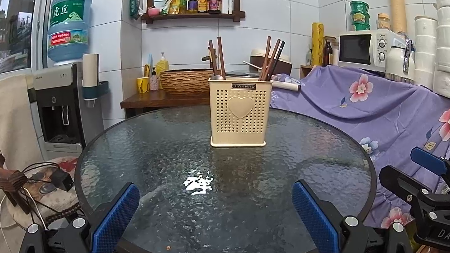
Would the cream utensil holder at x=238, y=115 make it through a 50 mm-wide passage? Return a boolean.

false

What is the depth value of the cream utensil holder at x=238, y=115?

0.424 m

